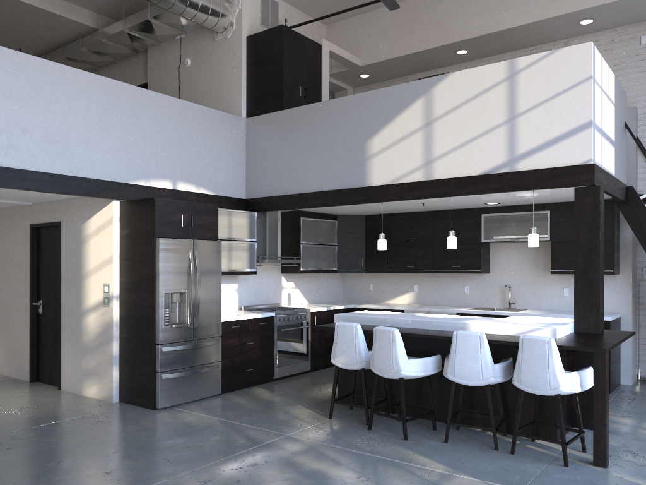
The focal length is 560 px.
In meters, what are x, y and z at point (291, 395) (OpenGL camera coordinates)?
(-0.36, -1.64, -6.38)

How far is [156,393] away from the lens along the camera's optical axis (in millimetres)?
5711

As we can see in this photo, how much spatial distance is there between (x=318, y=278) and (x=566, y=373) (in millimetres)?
5169

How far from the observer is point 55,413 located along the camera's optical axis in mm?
5578

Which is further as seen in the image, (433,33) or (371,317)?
(433,33)

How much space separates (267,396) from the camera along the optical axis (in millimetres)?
6284

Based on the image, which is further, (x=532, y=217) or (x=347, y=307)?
(x=347, y=307)

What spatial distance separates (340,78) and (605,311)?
17.9 ft

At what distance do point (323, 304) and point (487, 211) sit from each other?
2.77 m

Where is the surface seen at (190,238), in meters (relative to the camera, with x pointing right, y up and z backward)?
(-1.44, 0.14, -6.11)

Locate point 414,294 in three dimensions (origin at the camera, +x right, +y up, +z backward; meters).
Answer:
(1.41, -0.67, -8.67)

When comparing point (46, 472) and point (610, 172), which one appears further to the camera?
point (610, 172)

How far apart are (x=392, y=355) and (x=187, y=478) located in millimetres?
1908

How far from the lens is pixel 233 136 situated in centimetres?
749

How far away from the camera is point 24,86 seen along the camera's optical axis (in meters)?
5.32

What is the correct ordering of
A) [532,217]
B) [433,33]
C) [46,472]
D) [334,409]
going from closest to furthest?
[46,472] < [334,409] < [532,217] < [433,33]

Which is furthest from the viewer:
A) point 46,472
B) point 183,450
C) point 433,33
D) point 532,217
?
point 433,33

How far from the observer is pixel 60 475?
393 centimetres

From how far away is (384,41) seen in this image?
28.2 ft

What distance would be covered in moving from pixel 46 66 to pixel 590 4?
6239mm

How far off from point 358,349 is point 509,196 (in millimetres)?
2726

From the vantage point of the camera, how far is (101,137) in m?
5.95

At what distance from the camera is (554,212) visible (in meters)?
7.13
